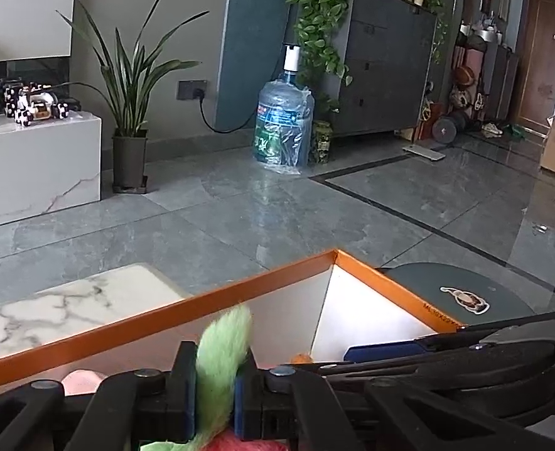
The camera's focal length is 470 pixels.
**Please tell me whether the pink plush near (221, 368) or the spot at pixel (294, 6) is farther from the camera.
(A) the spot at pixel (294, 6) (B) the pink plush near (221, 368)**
(A) the spot at pixel (294, 6)

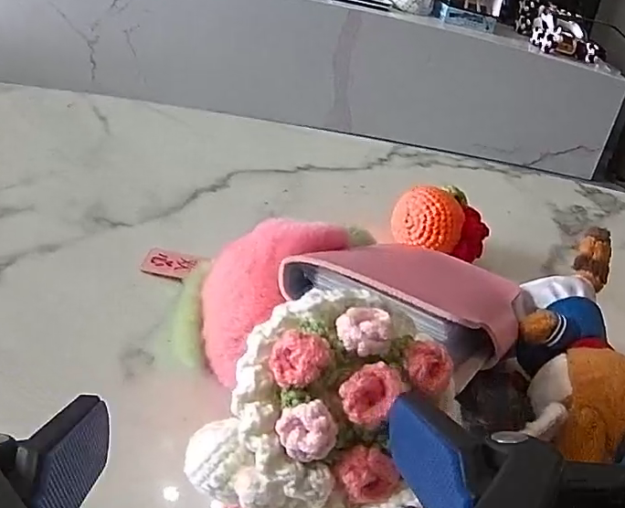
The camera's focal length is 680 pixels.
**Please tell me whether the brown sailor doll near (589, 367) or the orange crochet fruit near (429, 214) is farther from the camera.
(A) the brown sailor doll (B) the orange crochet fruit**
(B) the orange crochet fruit

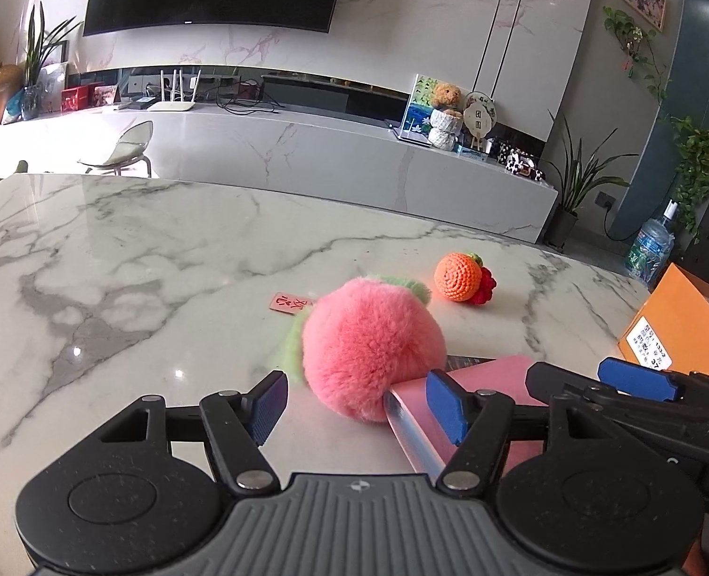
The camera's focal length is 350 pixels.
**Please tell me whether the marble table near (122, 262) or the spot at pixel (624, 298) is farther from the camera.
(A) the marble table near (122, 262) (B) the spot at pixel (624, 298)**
(B) the spot at pixel (624, 298)

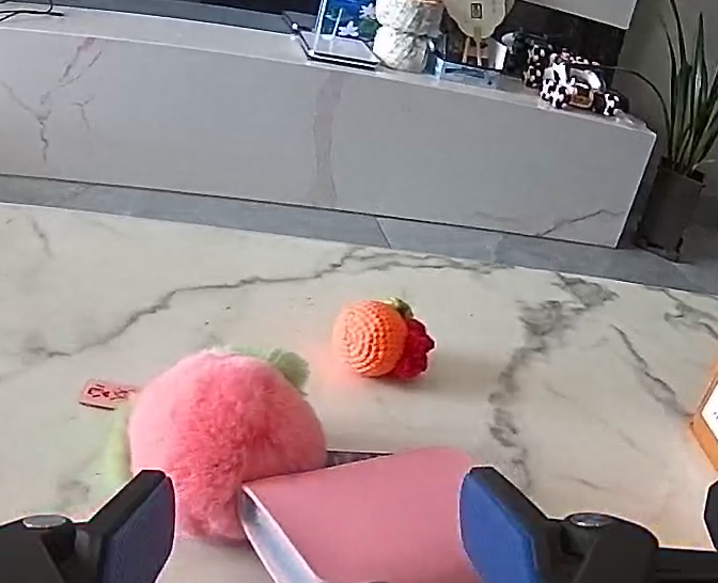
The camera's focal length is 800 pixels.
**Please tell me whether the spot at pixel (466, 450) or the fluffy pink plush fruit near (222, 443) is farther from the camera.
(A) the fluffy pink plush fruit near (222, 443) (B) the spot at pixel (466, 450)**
(B) the spot at pixel (466, 450)

